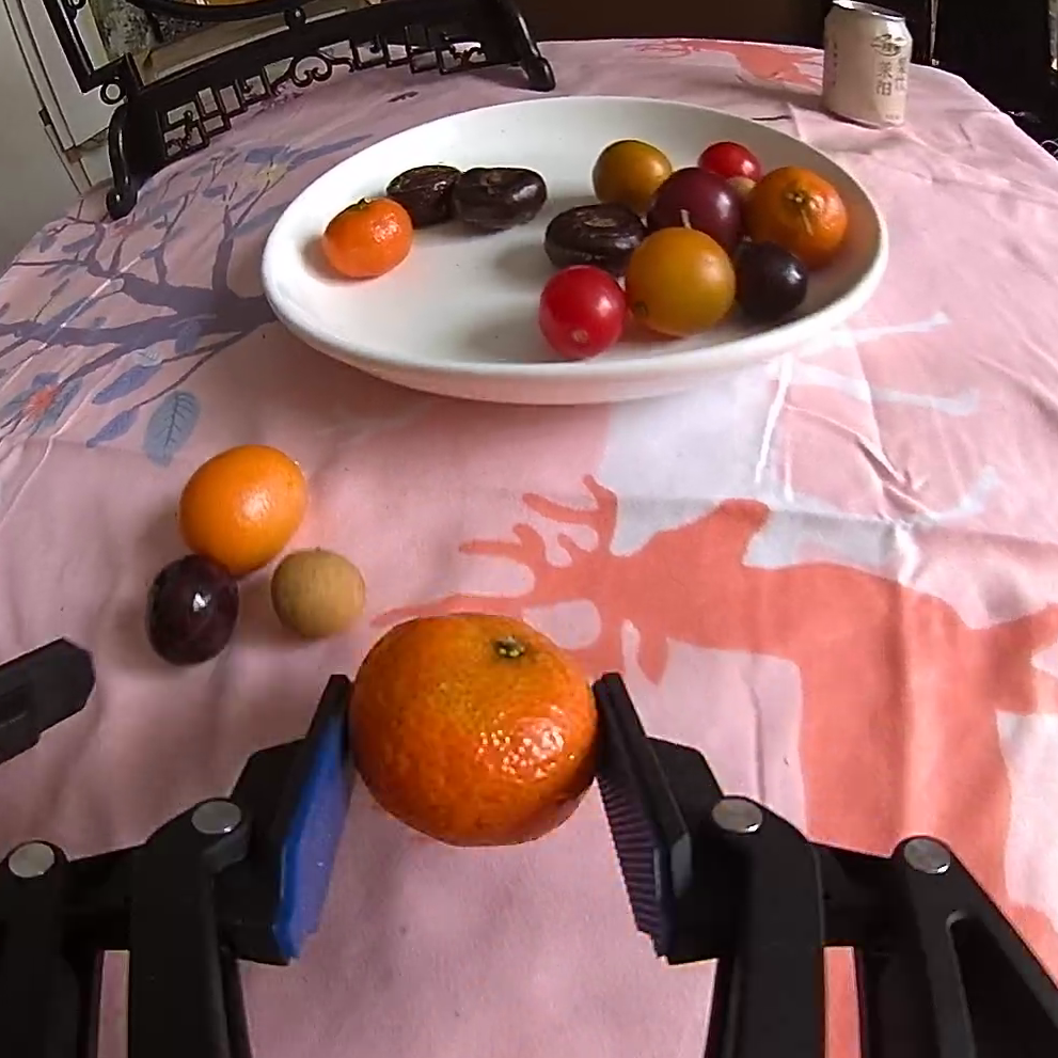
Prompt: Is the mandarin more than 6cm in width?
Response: No.

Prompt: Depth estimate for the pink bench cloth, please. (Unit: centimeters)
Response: 12.7cm.

